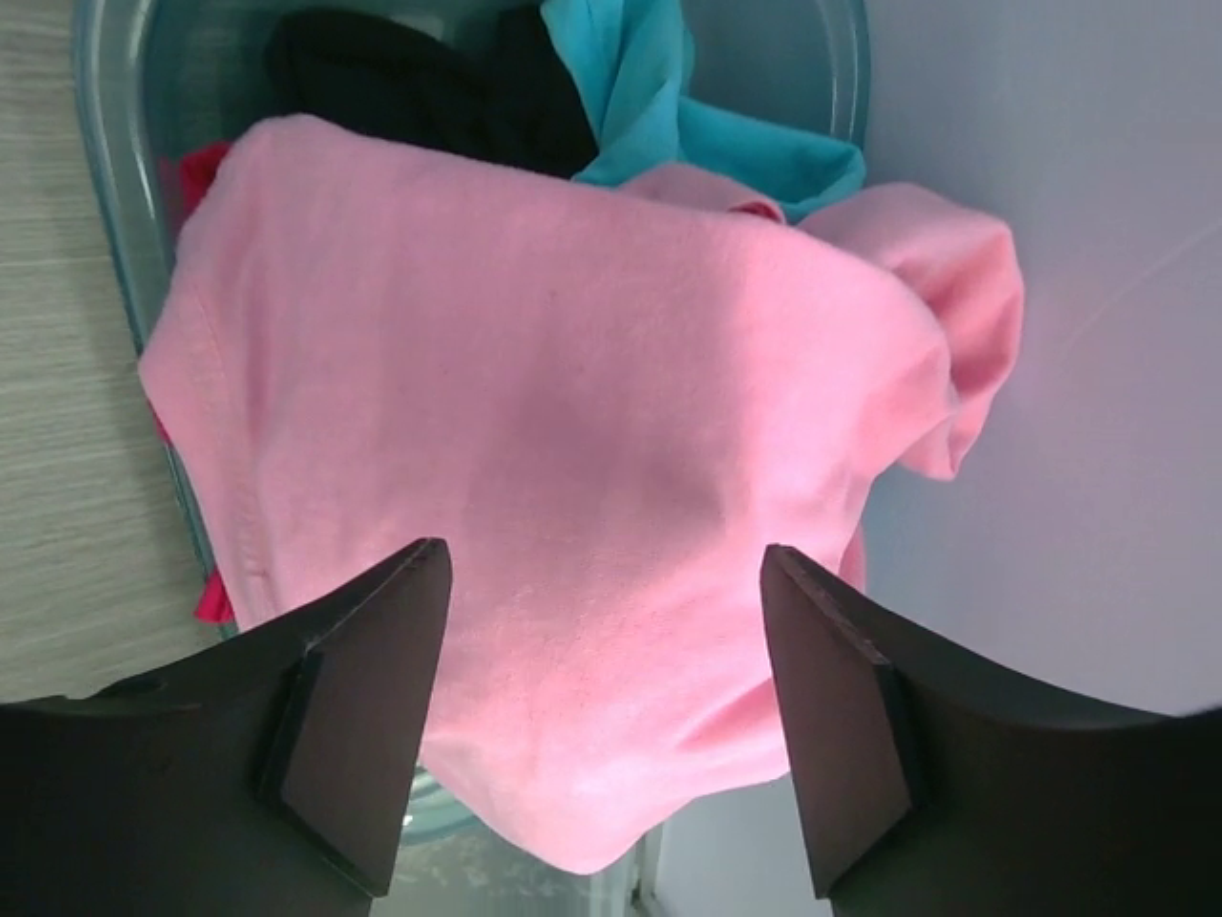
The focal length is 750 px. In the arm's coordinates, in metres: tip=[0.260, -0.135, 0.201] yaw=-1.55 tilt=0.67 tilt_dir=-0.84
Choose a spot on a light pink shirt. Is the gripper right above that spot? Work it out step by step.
Light pink shirt: at (573, 421)
Spot straight below the gripper: (501, 455)
Offset right in the picture ≈ 0.016 m
Offset up in the picture ≈ 0.008 m
Picture right, in the arm's axes = (cos(yaw), sin(yaw)) = (cos(-1.55), sin(-1.55)) = (0.021, -1.000)
Picture up, in the arm's axes = (-sin(yaw), cos(yaw)) = (1.000, 0.021)
Move = offset right · picture right + offset up · picture up = 0.016 · (0.021, -1.000) + 0.008 · (1.000, 0.021) = (0.008, -0.016) m
Target = tip + move = (0.260, -0.135) + (0.008, -0.016) = (0.268, -0.151) m
Length of the move = √(0.008² + (-0.016)²) = 0.018 m
Lined up (within 0.02 m)? 0.018 < 0.02, so yes
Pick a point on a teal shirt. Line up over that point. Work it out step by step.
Teal shirt: at (669, 107)
Spot straight below the gripper: (501, 455)
Offset right in the picture ≈ 0.082 m
Offset up in the picture ≈ 0.077 m
Picture right, in the arm's axes = (cos(yaw), sin(yaw)) = (cos(-1.55), sin(-1.55)) = (0.021, -1.000)
Picture up, in the arm's axes = (-sin(yaw), cos(yaw)) = (1.000, 0.021)
Move = offset right · picture right + offset up · picture up = 0.082 · (0.021, -1.000) + 0.077 · (1.000, 0.021) = (0.079, -0.080) m
Target = tip + move = (0.260, -0.135) + (0.079, -0.080) = (0.339, -0.215) m
Length of the move = √(0.079² + (-0.080)²) = 0.112 m
Lined up already (within 0.02 m)? 0.112 ≥ 0.02, so no
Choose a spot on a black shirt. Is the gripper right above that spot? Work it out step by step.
Black shirt: at (421, 86)
Spot straight below the gripper: (501, 455)
Offset right in the picture ≈ 0.023 m (measured parallel to the ground, though from here the point appears left of the landing spot)
Offset up in the picture ≈ 0.084 m
Picture right, in the arm's axes = (cos(yaw), sin(yaw)) = (cos(-1.55), sin(-1.55)) = (0.021, -1.000)
Picture up, in the arm's axes = (-sin(yaw), cos(yaw)) = (1.000, 0.021)
Move = offset right · picture right + offset up · picture up = 0.023 · (0.021, -1.000) + 0.084 · (1.000, 0.021) = (0.084, -0.021) m
Target = tip + move = (0.260, -0.135) + (0.084, -0.021) = (0.344, -0.156) m
Length of the move = √(0.084² + (-0.021)²) = 0.087 m
Lined up (within 0.02 m)? 0.087 ≥ 0.02, so no
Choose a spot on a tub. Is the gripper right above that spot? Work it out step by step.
Tub: at (111, 211)
Spot straight below the gripper: (501, 455)
Offset right in the picture ≈ -0.071 m
Offset up in the picture ≈ 0.056 m
Picture right, in the arm's axes = (cos(yaw), sin(yaw)) = (cos(-1.55), sin(-1.55)) = (0.021, -1.000)
Picture up, in the arm's axes = (-sin(yaw), cos(yaw)) = (1.000, 0.021)
Move = offset right · picture right + offset up · picture up = -0.071 · (0.021, -1.000) + 0.056 · (1.000, 0.021) = (0.055, 0.072) m
Target = tip + move = (0.260, -0.135) + (0.055, 0.072) = (0.315, -0.063) m
Length of the move = √(0.055² + 0.072²) = 0.091 m
Lined up (within 0.02 m)? 0.091 ≥ 0.02, so no
